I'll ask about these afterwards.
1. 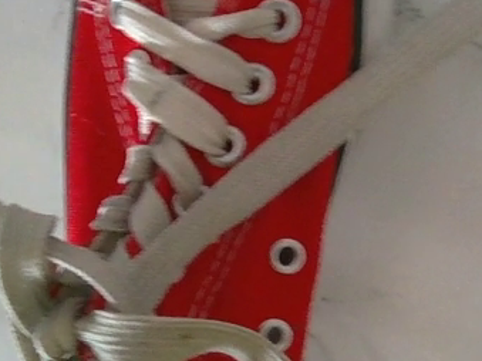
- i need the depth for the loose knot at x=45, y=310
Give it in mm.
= 113
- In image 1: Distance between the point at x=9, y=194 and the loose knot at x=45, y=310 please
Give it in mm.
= 102
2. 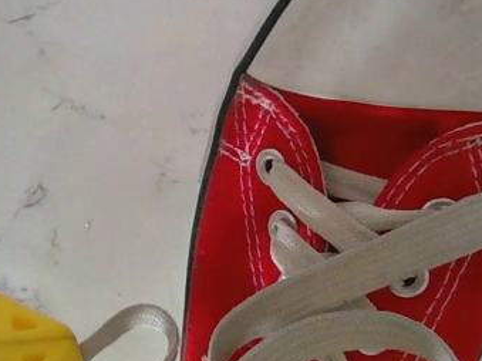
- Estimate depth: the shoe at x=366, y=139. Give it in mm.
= 138
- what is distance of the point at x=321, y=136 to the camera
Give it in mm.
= 143
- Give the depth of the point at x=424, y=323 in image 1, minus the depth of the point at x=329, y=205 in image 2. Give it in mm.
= 22
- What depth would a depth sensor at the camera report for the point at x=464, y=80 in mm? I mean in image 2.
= 127
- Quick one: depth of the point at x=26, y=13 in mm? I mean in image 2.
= 220
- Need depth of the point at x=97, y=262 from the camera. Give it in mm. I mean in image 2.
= 207
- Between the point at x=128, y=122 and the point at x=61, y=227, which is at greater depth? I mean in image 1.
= point at x=61, y=227
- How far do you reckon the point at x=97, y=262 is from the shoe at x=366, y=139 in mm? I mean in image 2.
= 116
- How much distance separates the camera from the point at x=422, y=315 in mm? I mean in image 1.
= 158
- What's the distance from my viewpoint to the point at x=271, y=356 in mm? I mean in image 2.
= 120
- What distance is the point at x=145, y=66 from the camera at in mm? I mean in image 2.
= 202
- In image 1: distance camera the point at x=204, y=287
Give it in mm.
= 127
